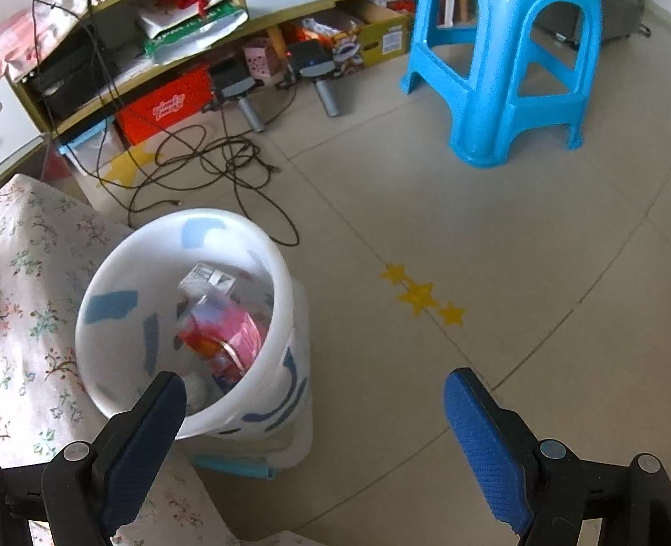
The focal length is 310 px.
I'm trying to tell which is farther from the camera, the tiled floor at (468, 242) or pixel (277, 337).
the tiled floor at (468, 242)
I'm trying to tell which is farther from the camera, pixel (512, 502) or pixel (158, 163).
pixel (158, 163)
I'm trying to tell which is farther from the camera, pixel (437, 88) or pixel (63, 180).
pixel (437, 88)
